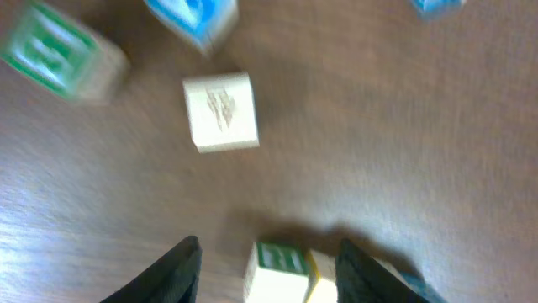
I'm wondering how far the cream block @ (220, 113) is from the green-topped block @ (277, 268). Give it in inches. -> About 3.5 in apart.
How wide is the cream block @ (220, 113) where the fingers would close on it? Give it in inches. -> About 1.2 in across.
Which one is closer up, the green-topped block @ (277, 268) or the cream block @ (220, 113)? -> It looks like the cream block is nearer.
